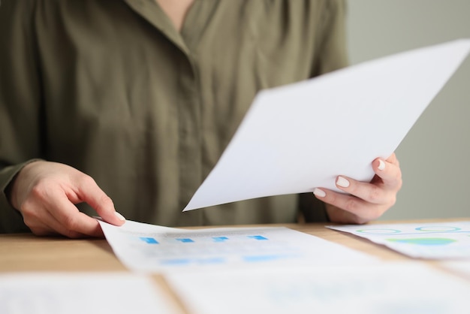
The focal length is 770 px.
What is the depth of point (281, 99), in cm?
73.4
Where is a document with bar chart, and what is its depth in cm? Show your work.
Pixel: (221, 248)
Opposite edges: (106, 239), (375, 259)
Size in the image = √((375 - 106)² + (259 - 239)²) = 270 px
Physical size ≈ 27.0 cm
Distance from the camera = focal length × physical size / size in the image = 770 × 27.0 / 270 = 77.0 cm
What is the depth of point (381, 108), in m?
0.819
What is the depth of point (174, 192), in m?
1.155
